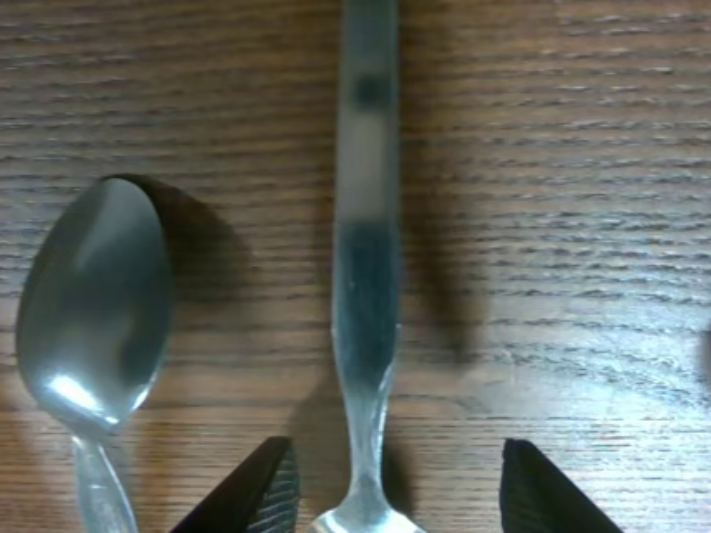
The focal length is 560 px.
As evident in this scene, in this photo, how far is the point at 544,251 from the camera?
96mm

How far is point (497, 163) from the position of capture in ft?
0.296

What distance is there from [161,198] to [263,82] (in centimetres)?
2.8

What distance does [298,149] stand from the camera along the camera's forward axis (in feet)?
0.305

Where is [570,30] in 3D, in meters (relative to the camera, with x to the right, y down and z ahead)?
(0.032, -0.035, 0.080)

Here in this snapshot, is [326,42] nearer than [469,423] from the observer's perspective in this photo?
Yes

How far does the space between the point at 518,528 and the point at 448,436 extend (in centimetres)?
3.7

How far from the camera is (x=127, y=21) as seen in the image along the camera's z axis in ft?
0.285

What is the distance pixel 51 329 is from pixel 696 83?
0.110 metres

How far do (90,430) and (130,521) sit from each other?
4.6 centimetres

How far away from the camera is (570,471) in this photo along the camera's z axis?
11.8 centimetres

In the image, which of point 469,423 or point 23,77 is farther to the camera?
point 469,423

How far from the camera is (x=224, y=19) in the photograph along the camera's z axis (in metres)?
0.085

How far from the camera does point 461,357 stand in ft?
0.352

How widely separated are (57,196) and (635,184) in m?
0.099

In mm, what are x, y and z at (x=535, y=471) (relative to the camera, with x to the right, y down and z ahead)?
(25, 28, 77)

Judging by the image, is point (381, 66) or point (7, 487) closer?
point (381, 66)

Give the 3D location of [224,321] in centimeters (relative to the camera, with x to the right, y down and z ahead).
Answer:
(-2.5, 1.0, 11.0)

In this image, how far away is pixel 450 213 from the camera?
9.5cm

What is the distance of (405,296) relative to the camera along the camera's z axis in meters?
0.103

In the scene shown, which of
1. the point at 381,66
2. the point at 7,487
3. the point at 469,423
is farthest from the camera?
the point at 7,487

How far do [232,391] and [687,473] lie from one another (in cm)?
9.7

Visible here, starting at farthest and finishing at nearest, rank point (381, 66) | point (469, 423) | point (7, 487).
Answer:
1. point (7, 487)
2. point (469, 423)
3. point (381, 66)
